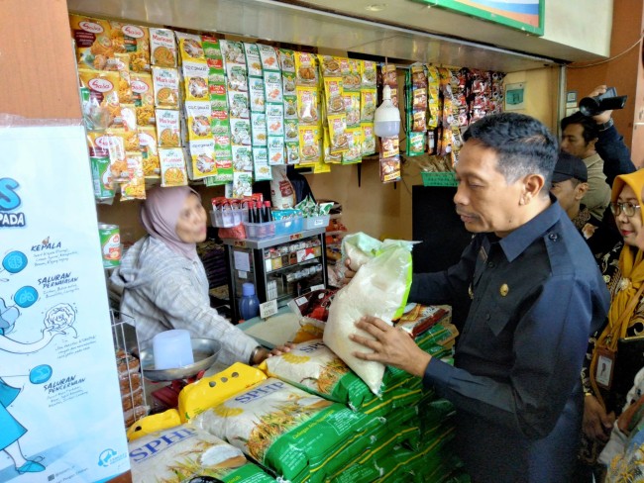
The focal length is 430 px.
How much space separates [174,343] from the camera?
145cm

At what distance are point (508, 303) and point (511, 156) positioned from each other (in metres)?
0.42

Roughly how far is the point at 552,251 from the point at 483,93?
2446 mm

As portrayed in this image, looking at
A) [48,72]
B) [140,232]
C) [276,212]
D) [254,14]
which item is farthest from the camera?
[140,232]

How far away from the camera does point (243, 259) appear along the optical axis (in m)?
2.33

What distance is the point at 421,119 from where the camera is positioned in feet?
9.07

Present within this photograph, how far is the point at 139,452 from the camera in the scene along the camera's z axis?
106 centimetres

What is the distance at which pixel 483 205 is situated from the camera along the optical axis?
1.26 m

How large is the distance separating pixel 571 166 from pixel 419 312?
4.34ft

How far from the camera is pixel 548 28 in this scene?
8.13ft

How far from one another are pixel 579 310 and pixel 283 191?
187 centimetres

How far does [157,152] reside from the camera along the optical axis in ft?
5.20

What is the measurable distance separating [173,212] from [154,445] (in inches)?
46.6

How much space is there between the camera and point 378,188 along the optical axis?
4133 mm

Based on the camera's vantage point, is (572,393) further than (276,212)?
No

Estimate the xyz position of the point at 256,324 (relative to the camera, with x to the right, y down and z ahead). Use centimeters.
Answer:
(-33, 42, 217)

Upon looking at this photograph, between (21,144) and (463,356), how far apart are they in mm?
1337

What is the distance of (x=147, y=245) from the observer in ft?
6.71

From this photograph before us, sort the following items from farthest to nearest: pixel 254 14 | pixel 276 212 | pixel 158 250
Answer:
pixel 276 212, pixel 158 250, pixel 254 14

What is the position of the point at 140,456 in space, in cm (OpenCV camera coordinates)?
(-44, 52, 104)

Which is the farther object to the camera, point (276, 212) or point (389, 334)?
point (276, 212)

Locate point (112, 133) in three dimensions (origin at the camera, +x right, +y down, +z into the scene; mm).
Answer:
(-687, -356, 1413)

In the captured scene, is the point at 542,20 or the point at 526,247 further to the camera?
the point at 542,20
